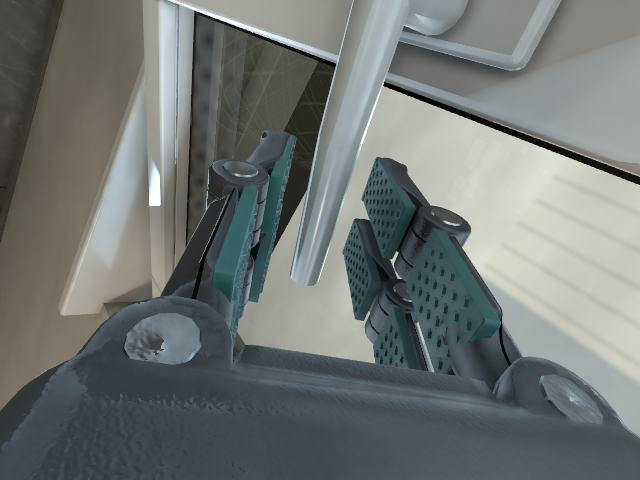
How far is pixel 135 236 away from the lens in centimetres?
56.5

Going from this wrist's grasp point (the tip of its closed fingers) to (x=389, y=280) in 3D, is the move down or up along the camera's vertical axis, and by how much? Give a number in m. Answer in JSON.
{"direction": "down", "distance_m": 0.023}

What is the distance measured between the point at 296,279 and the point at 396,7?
0.362 ft

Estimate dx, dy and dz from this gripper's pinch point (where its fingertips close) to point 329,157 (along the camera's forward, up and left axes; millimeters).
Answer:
(-13, 22, -2)

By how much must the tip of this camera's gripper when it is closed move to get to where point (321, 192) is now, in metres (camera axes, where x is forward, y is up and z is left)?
(-0.004, 0.010, 0.000)

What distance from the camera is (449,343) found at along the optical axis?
0.067 metres

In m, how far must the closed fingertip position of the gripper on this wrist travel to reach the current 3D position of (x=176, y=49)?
0.353

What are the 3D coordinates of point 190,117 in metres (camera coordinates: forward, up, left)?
(0.412, 0.158, 0.167)

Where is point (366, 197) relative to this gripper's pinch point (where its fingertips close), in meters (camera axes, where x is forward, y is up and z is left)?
(0.008, 0.010, -0.019)

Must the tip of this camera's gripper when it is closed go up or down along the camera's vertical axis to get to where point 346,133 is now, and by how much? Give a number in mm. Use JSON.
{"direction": "up", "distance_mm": 29}

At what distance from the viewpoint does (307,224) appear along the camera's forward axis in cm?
13.5

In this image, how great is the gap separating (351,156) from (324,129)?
0.014 meters

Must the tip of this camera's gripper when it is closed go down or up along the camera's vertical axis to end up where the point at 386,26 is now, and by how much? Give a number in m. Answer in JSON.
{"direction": "up", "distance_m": 0.055}

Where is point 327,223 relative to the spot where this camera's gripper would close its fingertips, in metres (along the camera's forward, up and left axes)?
(0.004, -0.002, -0.002)

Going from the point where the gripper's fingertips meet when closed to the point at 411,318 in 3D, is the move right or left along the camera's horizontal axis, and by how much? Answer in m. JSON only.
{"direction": "right", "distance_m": 0.028}

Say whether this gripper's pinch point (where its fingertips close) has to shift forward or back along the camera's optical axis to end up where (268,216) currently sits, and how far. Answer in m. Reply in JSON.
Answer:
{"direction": "back", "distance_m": 0.032}

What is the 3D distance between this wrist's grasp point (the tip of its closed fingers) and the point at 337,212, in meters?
0.008

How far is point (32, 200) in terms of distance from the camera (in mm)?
1070

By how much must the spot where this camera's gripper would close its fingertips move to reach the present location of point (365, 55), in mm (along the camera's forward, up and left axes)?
(-30, 49, -13)

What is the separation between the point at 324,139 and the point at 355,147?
0.012 m
